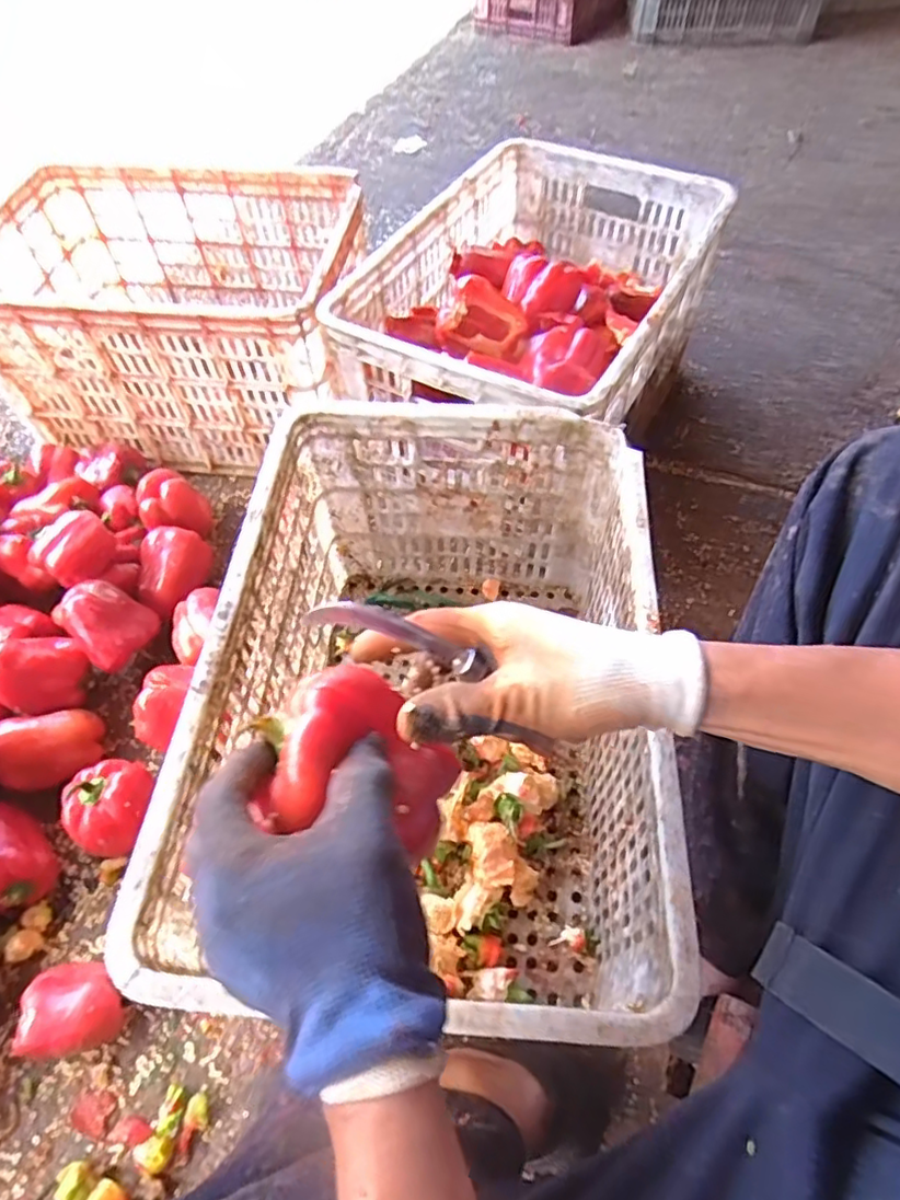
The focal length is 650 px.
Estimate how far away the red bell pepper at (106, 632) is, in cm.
74.7
